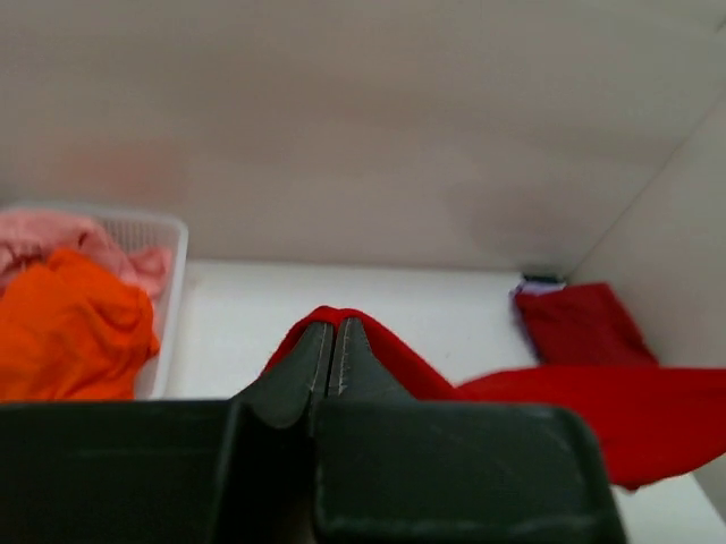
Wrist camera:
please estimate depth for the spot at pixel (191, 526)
3.1 cm
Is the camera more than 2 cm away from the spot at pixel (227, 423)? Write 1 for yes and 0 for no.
1
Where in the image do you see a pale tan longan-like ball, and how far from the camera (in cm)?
This image doesn't seem to have a pale tan longan-like ball in it.
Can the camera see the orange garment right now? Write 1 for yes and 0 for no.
1
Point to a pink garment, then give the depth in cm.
(47, 237), 63.0 cm
